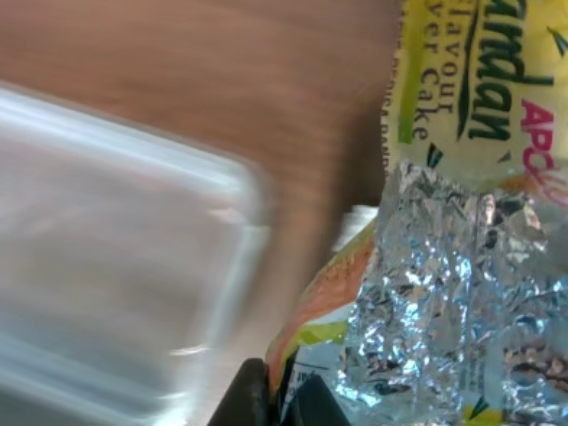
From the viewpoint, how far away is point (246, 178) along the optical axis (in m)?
0.322

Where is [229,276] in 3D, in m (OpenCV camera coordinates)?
(-0.037, 0.042, 0.311)

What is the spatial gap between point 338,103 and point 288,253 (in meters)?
0.110

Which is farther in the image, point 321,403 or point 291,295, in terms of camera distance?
point 291,295

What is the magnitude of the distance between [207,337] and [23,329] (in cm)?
12.7

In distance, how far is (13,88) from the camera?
34.6 cm

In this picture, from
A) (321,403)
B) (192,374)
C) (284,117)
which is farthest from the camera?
(284,117)

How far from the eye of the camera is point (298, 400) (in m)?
0.073

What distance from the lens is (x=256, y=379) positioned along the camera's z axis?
8.1cm

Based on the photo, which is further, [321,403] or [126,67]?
[126,67]

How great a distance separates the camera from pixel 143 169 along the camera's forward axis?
12.90 inches

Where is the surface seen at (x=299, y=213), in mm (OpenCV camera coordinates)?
(10, 0, 315)

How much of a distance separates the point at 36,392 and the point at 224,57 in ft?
0.866

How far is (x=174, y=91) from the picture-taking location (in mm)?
337

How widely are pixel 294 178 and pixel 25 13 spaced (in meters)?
0.246

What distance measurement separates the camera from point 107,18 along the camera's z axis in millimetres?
351

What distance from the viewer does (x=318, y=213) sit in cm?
31.4

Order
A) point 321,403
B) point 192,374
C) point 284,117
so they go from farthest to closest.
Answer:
point 284,117 > point 192,374 > point 321,403

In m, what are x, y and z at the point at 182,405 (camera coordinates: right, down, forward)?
(-0.065, 0.124, 0.300)

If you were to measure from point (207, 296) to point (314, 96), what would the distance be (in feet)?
0.512

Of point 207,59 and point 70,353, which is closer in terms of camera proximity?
point 70,353

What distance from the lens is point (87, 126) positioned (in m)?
0.336

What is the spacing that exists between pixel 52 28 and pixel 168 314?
0.767 ft
